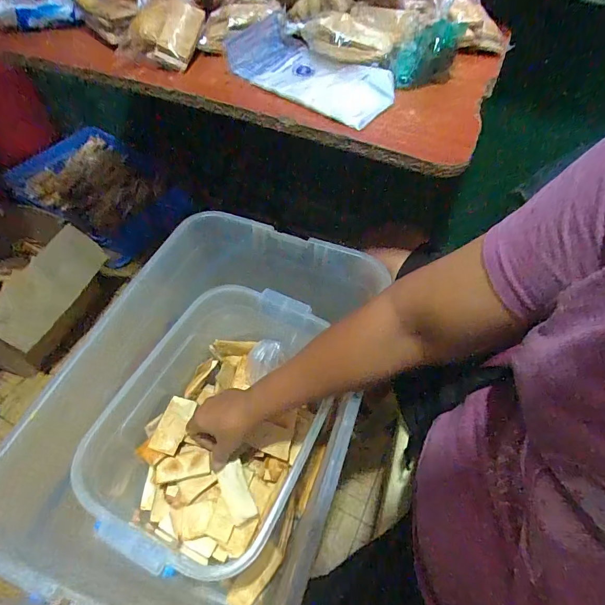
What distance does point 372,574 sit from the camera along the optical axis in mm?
362

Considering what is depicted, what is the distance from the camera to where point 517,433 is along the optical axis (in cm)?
28.2

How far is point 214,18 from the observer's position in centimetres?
49.3

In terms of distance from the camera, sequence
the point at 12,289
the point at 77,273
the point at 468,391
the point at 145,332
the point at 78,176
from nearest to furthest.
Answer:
1. the point at 468,391
2. the point at 145,332
3. the point at 12,289
4. the point at 77,273
5. the point at 78,176

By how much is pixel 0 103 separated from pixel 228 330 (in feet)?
4.22

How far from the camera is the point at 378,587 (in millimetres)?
353

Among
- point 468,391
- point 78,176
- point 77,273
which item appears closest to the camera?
point 468,391

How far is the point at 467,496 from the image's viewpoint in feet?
1.02

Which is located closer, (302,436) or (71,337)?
(302,436)

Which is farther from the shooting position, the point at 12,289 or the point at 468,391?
the point at 12,289

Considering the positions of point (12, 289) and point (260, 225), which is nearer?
point (260, 225)

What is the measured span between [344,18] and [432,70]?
124 mm

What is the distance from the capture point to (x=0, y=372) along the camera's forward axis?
0.99 meters

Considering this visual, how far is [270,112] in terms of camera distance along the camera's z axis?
436 mm

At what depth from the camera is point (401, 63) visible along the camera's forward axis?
0.47m

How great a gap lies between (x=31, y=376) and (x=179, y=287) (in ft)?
2.08

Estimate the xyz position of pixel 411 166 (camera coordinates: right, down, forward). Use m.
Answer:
(0.113, -0.142, 0.406)

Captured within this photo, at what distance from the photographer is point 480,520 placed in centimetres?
29.3

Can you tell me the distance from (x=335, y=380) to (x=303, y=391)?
0.129ft

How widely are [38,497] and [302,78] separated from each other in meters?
0.58

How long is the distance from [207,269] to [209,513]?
1.179 ft

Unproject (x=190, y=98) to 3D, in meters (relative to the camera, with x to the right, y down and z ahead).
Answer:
(-0.131, -0.240, 0.450)

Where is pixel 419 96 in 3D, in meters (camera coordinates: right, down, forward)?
(0.141, -0.250, 0.468)
